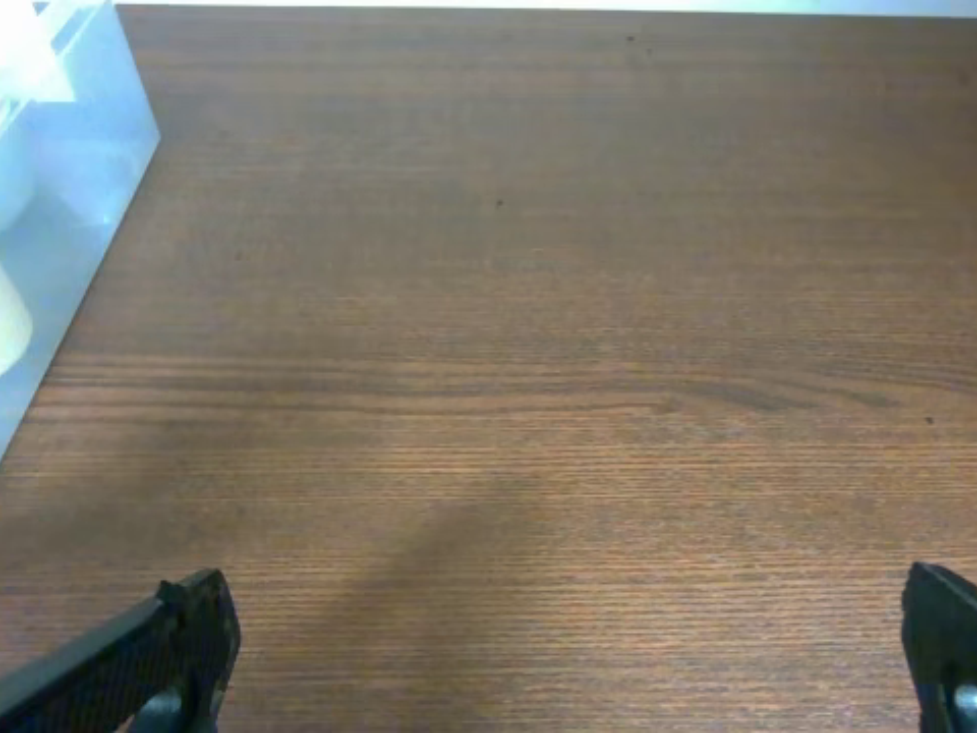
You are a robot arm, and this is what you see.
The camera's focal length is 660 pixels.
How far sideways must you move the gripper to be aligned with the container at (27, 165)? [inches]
left 8.4 in
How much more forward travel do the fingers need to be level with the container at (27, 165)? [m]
0.198 m
